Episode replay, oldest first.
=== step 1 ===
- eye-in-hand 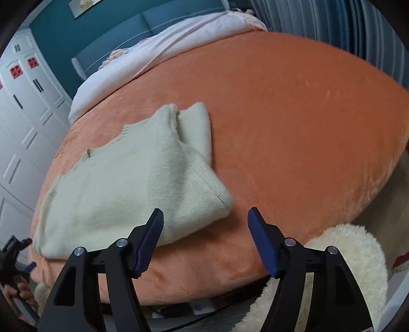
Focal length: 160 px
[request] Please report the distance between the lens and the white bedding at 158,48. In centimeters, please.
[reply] Roughly 67.3 centimeters from the viewpoint.
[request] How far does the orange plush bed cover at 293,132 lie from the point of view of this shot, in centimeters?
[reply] Its depth is about 15.9 centimeters.
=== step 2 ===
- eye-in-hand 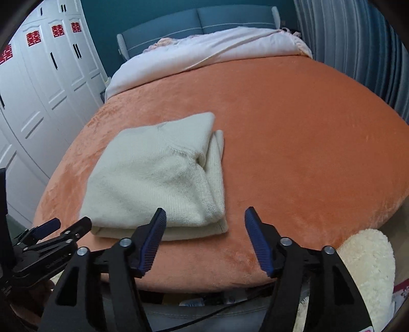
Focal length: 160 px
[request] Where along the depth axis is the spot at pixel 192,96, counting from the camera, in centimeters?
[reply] The spot at pixel 192,96 sits about 45.8 centimeters away.
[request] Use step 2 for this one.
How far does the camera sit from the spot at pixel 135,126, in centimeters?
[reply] That's 39.8 centimeters.
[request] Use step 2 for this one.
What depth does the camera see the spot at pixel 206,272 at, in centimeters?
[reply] 14.8 centimeters from the camera.
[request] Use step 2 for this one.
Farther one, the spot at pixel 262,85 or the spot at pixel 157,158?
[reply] The spot at pixel 262,85 is more distant.
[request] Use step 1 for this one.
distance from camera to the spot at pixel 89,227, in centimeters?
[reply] Its depth is about 15.4 centimeters.
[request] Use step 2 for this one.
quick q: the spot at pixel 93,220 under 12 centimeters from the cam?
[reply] No
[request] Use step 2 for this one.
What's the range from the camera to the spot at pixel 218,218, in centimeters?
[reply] I'd estimate 16.1 centimeters.
